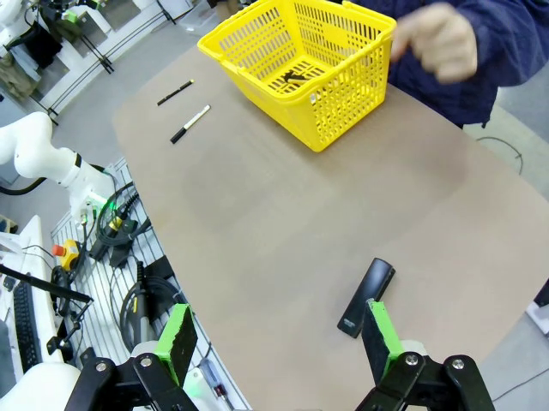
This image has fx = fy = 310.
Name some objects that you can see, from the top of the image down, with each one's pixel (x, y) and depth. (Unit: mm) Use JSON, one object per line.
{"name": "yellow plastic basket", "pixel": [316, 68], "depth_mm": 694}
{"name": "black keyboard", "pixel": [28, 342], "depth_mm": 724}
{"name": "screwdriver", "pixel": [212, 378], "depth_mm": 594}

